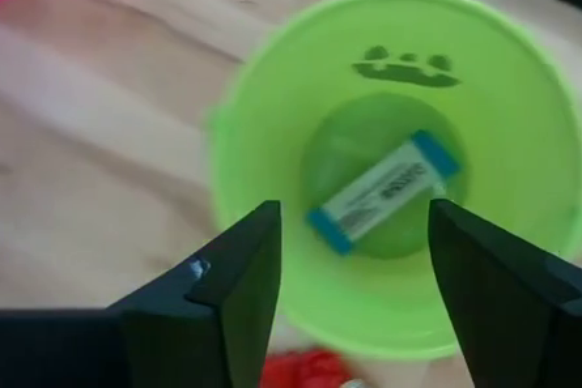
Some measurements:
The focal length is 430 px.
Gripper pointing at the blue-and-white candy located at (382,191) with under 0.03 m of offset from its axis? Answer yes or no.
No
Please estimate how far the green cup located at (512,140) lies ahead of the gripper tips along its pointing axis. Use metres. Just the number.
0.095
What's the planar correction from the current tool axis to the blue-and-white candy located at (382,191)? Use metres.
0.023 to the right; 0.061 down
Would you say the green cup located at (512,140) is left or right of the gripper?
right
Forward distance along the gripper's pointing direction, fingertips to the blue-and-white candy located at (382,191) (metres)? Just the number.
0.143
